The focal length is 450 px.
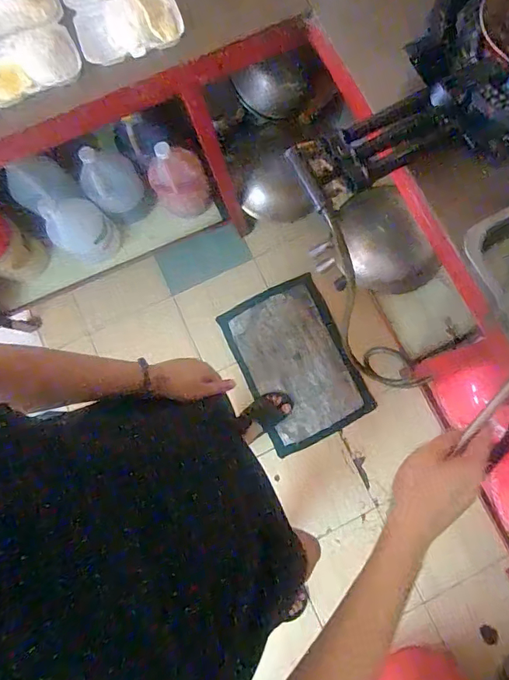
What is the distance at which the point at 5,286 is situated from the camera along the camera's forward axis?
143.5cm

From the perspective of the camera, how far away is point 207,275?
161.3 cm

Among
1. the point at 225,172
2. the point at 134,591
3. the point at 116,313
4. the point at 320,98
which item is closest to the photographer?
the point at 134,591

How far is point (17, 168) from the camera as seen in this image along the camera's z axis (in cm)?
123.5

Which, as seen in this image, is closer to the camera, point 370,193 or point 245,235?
point 370,193

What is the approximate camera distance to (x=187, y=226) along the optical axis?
1500mm

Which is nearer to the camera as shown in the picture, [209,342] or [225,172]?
[225,172]

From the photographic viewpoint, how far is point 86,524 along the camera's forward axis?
0.592 m

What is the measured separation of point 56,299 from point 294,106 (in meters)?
0.967

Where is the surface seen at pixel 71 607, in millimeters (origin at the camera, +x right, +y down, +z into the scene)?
(-195, 290, 557)

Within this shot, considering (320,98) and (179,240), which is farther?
(179,240)

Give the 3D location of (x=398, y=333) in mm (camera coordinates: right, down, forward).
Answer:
(467, -26, 1417)

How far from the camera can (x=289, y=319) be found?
1545 mm

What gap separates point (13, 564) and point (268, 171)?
120.3 cm

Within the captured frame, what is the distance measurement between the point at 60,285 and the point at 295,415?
85.5cm

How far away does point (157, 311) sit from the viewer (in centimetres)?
165.8

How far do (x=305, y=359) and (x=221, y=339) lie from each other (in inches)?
13.52

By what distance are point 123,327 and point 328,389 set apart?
737 millimetres

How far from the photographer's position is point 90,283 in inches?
61.22

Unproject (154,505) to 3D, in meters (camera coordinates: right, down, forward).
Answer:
(-0.123, 0.207, 0.620)

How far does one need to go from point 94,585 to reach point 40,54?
31.57 inches

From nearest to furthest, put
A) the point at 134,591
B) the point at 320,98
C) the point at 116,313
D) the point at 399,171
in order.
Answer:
the point at 134,591
the point at 399,171
the point at 320,98
the point at 116,313

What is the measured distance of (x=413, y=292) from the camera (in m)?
1.366
